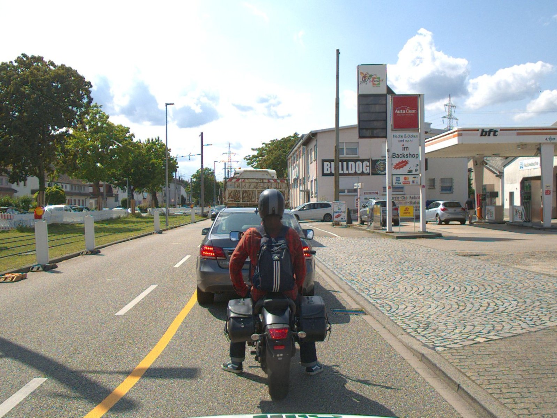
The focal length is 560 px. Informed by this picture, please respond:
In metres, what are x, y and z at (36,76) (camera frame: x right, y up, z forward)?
(-16.63, 8.64, 38.17)

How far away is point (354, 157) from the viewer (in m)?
49.9

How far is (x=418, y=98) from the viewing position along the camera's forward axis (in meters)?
25.8

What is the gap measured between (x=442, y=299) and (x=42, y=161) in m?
38.3

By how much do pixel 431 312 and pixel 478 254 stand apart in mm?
8587

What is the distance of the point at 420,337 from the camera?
6530 millimetres

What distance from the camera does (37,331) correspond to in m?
6.95

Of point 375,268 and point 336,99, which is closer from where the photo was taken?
point 375,268

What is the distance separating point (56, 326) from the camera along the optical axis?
7206mm

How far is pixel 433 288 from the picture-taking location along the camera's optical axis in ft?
32.7

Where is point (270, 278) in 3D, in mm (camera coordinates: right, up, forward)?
(-64, -541, 4571)

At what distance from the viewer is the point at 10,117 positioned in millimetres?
38264

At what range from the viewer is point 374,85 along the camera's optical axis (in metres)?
25.5

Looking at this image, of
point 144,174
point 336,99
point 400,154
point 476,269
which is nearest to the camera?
point 476,269

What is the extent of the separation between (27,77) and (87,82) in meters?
5.09

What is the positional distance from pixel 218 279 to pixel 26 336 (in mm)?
2504

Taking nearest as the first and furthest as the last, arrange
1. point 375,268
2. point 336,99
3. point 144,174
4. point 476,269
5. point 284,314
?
point 284,314 < point 476,269 < point 375,268 < point 336,99 < point 144,174

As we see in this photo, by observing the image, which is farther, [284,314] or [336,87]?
[336,87]

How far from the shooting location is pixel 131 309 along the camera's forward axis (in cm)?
831

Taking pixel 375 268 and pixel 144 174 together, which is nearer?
pixel 375 268

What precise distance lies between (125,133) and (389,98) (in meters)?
39.0

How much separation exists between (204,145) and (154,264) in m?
56.1

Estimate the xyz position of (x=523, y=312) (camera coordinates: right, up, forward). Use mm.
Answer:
(3324, -1338, 7720)
